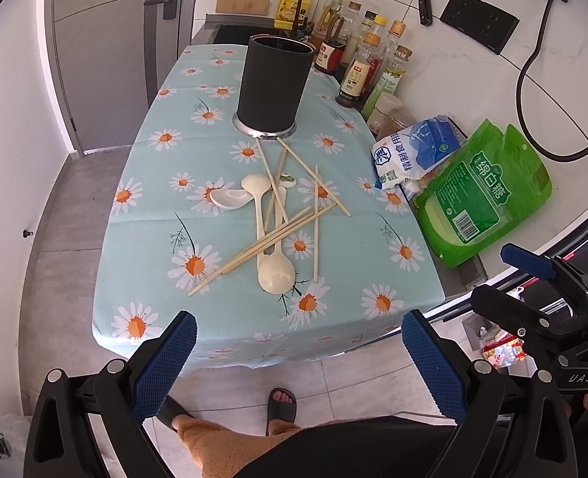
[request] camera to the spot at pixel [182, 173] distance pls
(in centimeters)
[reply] 34.2
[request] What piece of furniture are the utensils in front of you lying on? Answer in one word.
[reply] Table
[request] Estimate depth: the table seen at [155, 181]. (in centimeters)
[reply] 32.4
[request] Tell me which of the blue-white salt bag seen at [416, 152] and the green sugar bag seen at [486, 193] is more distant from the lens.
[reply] blue-white salt bag
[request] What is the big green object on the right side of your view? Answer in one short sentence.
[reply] It is a green plastic bag with a barcode and Chinese writing on it.
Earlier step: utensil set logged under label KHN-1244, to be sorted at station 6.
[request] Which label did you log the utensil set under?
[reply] Label KHN-1244
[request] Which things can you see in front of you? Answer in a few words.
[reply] Chopsticks, spoons, black container, bottles, food bags
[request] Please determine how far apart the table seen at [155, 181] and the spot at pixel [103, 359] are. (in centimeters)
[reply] 104.2
